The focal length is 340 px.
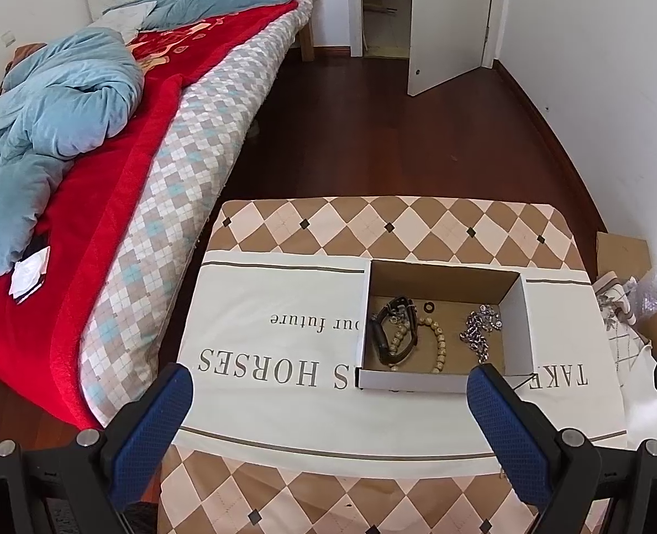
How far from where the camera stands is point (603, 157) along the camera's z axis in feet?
2.877

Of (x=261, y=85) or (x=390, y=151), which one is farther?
(x=390, y=151)

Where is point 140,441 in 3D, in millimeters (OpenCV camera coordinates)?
(-49, 46, 70)

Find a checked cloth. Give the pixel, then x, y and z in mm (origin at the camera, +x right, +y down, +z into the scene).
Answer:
[325, 500], at (-3, 232, 281)

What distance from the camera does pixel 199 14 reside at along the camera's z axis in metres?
1.243

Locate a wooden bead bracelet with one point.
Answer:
(440,340)

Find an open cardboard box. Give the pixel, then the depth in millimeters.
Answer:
[518,328], 326 millimeters

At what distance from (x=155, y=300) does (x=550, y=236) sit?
1.979ft

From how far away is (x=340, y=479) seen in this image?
11.55 inches

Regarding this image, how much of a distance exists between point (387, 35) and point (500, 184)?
5.707 feet

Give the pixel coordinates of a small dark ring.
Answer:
(430, 307)

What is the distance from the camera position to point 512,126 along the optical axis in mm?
1371

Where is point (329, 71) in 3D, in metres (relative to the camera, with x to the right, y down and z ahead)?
(0.003, -1.141, 1.745)

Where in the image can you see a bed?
(159, 179)

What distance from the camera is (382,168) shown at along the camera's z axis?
121.4cm

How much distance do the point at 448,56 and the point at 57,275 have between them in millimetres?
1906

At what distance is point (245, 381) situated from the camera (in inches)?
14.13

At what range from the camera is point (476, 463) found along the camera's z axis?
288 millimetres

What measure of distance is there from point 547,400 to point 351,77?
1.829 metres

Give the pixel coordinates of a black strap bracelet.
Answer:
(389, 328)

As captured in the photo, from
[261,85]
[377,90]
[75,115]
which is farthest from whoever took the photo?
[377,90]

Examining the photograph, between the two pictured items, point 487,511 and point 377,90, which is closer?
point 487,511

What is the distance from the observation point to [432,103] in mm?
1483
